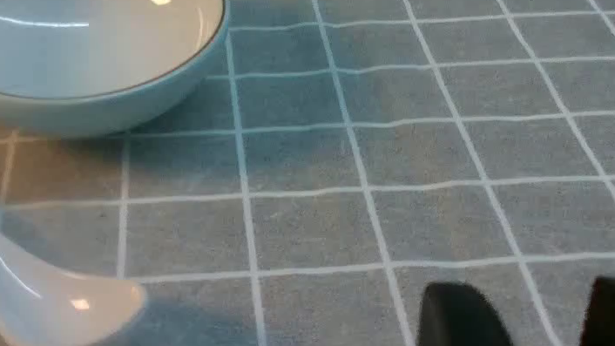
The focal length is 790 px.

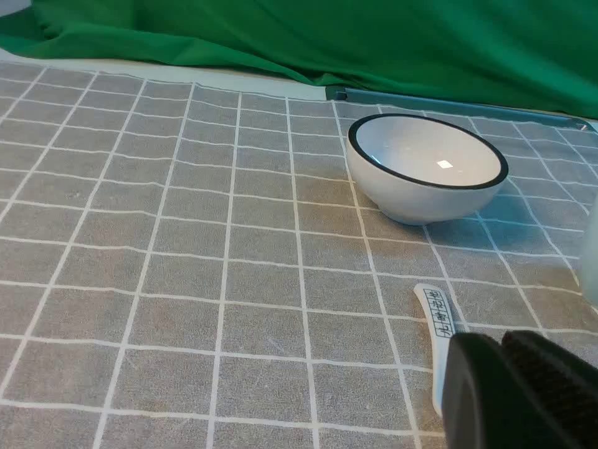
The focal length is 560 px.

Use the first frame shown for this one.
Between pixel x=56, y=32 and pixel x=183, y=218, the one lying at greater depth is pixel x=56, y=32.
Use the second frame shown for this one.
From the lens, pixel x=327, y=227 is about 40.3 cm away.
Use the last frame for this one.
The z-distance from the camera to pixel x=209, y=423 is 26.0 cm.
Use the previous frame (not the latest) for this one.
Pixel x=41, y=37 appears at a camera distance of 35.9 cm.
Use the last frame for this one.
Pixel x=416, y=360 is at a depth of 31.1 cm.
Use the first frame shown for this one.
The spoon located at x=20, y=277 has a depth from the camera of 26.6 cm.
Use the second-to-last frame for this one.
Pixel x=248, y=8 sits 39.7 cm from the camera.
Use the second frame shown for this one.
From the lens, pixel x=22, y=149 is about 42.9 cm away.
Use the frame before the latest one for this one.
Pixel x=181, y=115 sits 33.6 cm from the camera.
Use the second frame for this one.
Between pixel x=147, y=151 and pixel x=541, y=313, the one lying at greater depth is pixel x=147, y=151.
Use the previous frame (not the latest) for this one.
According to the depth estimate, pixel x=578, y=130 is 34.2 cm from the camera.
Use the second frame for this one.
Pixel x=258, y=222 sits 39.7 cm from the camera.
